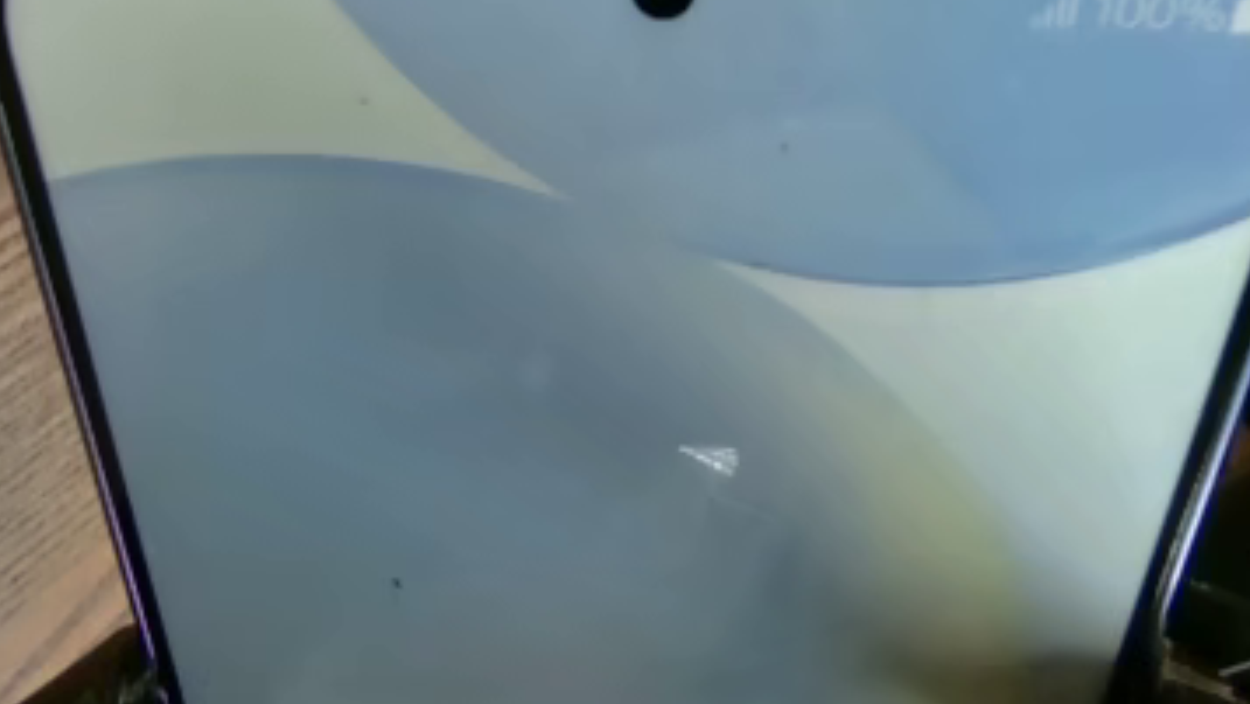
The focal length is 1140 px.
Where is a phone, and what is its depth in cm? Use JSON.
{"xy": [663, 222], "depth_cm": 6.7}
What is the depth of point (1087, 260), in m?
0.067
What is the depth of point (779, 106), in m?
0.063
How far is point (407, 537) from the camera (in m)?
0.080
